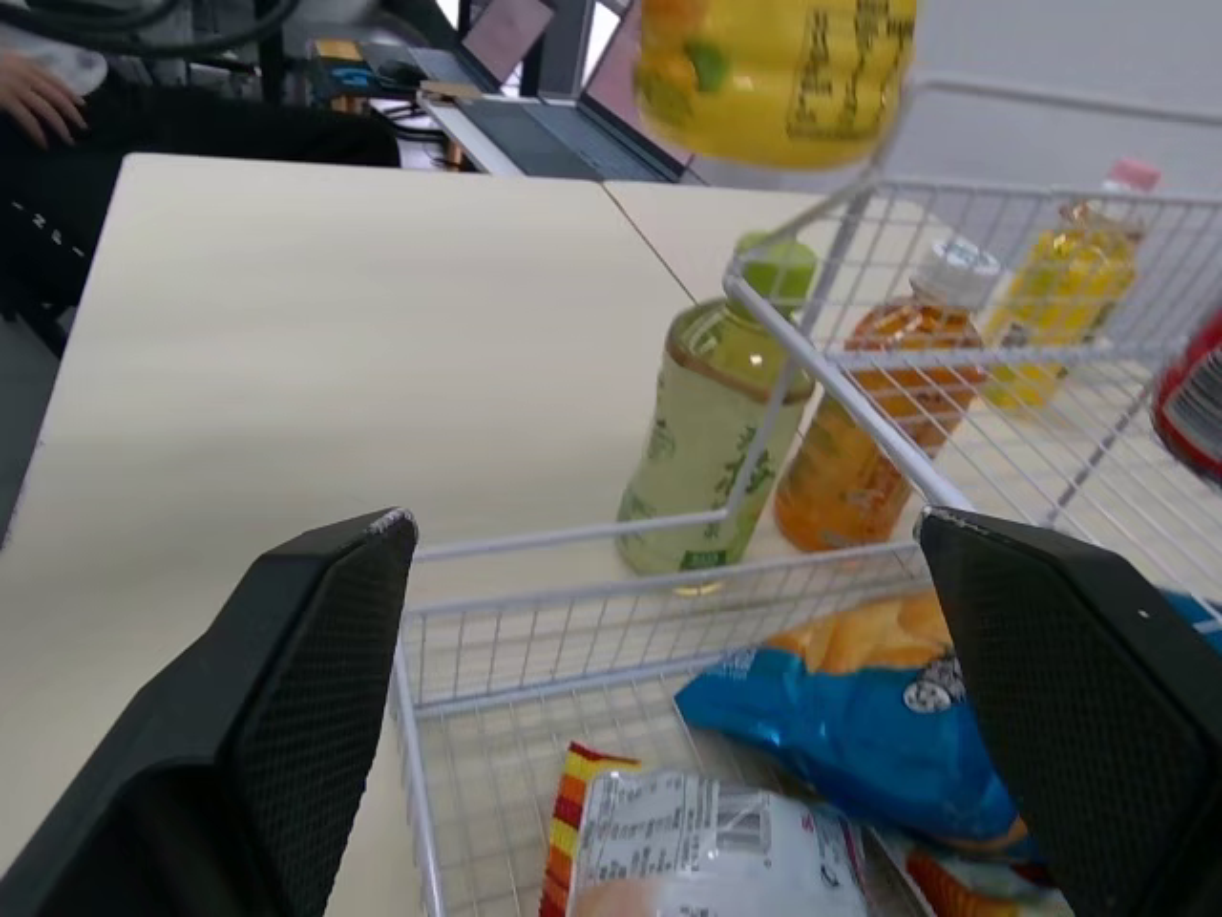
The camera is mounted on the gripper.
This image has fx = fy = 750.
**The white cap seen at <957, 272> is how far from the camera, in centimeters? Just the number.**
29.2

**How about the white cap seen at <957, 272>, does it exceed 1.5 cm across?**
yes

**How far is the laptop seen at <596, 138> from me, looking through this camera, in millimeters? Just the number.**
1173

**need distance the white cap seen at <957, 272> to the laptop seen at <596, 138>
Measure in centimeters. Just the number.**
99.6

